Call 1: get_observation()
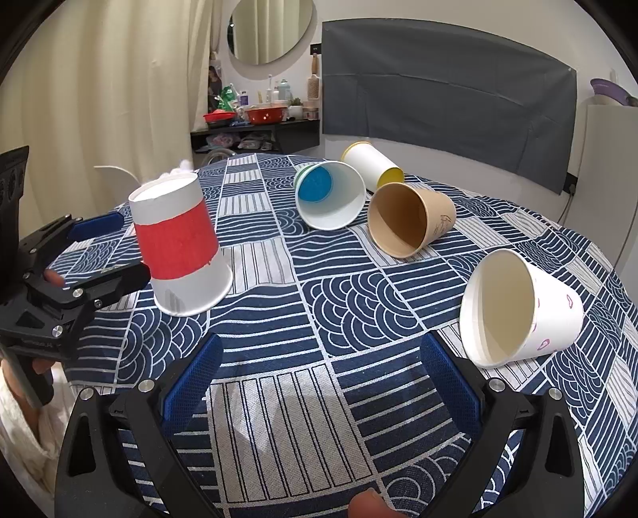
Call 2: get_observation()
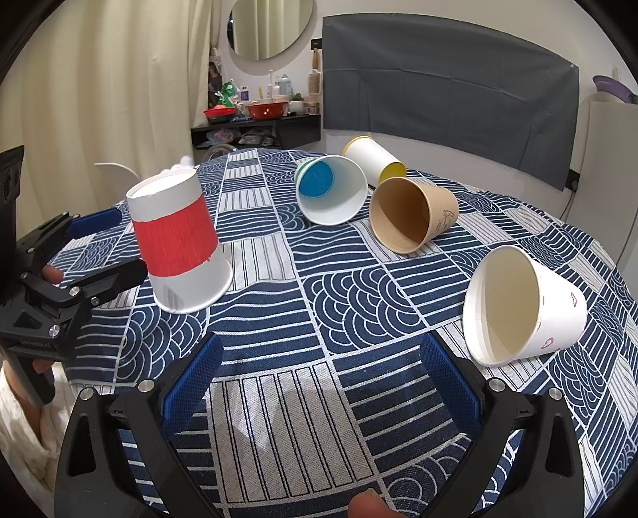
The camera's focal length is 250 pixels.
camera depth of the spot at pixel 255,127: 97.5 centimetres
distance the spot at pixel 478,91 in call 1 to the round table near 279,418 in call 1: 111.8 centimetres
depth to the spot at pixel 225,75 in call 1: 107.5 centimetres
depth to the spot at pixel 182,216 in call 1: 13.5 centimetres
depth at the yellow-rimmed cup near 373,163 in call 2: 32.5 centimetres
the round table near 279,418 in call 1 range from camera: 10.9 centimetres
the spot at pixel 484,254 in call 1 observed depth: 23.6 centimetres
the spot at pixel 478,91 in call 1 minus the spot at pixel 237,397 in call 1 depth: 49.5 centimetres
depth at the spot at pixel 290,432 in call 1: 10.3 centimetres
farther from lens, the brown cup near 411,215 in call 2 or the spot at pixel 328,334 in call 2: the brown cup near 411,215 in call 2
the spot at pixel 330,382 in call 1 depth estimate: 12.8 centimetres
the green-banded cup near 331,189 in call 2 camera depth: 30.8 centimetres
